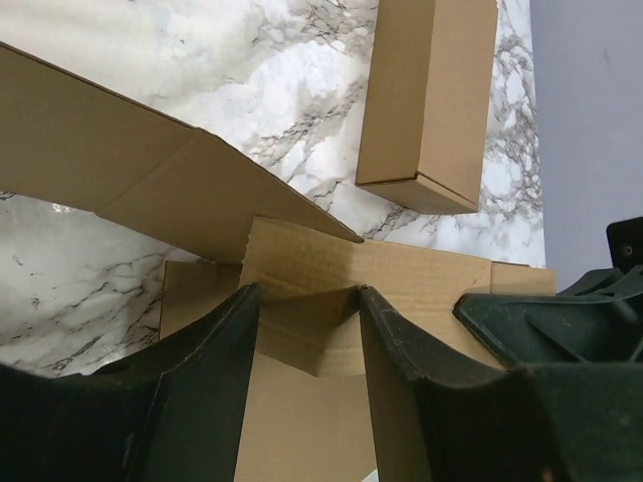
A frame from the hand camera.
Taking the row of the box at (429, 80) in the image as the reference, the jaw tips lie below it.
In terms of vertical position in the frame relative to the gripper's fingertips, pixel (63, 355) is further down.
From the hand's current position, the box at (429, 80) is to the right.
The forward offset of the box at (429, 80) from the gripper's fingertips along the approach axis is 16.4 cm.
